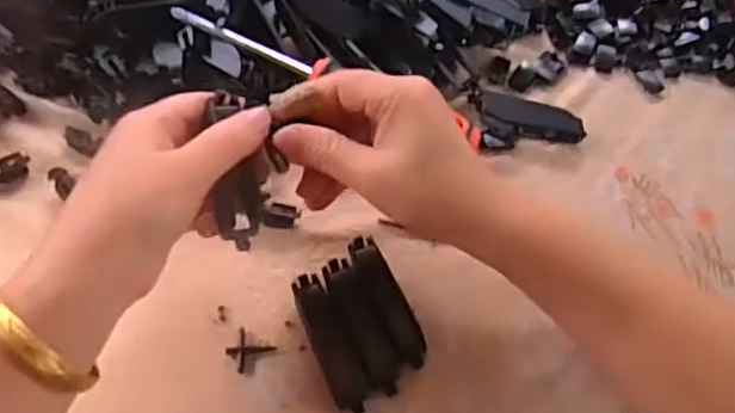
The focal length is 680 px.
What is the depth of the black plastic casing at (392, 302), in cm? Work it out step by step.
Endpoints: (355, 239), (422, 367)
Physical size ≈ 7.9 cm
Size in the image = sqrt((422 - 355)^2 + (367 - 239)^2) = 144 px
Distance = focal length * physical size / size in the image = 680 * 7.9 / 144 = 37.3 cm
